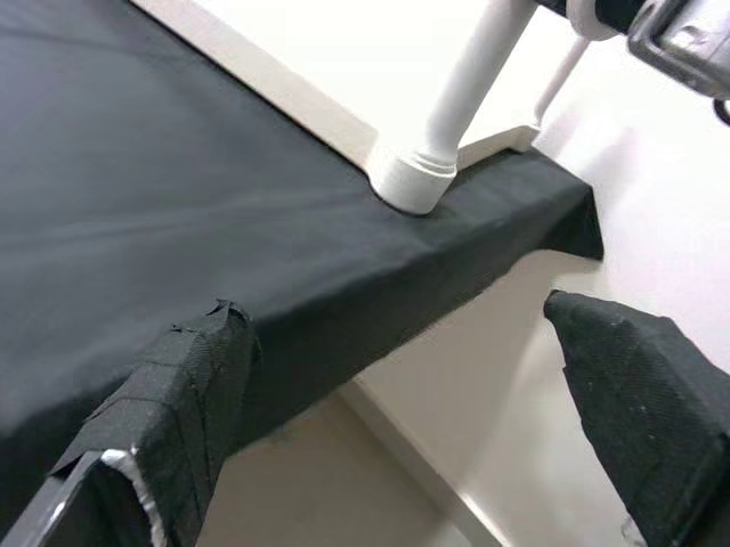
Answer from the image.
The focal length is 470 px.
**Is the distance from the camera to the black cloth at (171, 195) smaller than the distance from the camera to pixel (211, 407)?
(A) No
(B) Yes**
A

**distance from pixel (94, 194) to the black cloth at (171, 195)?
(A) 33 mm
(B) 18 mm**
A

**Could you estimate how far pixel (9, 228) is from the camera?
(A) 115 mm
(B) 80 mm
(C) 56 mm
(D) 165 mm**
D

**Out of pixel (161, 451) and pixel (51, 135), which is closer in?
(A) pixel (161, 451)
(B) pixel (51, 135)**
A

